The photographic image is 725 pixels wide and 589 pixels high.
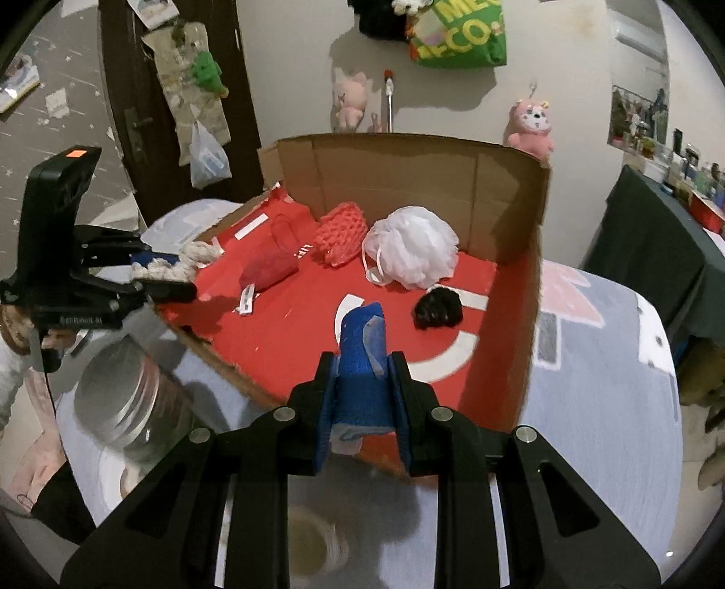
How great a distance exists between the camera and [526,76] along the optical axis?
25.79 inches

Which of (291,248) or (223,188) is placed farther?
(223,188)

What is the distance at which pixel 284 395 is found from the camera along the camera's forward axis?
20.7cm

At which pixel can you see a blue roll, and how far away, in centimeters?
(362, 363), 11.3 centimeters

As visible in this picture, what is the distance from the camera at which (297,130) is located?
128.8 centimetres

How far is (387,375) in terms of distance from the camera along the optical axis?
10.9 cm

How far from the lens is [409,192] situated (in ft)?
1.023

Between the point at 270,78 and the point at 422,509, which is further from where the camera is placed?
the point at 270,78

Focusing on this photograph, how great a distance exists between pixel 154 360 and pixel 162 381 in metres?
0.196

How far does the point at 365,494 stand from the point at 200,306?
263 mm

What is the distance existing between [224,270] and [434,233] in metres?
0.250

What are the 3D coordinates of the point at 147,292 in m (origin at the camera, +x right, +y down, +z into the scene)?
(-0.143, 0.002, 0.149)

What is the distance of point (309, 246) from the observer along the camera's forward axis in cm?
37.4

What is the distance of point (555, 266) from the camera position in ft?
0.957

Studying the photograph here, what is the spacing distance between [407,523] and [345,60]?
55.24 inches

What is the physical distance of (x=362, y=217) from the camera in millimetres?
321

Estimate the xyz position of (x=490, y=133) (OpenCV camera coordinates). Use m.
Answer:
(0.511, -0.611, 0.889)

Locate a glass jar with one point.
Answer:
[132, 407]

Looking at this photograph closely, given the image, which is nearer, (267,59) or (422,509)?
(422,509)
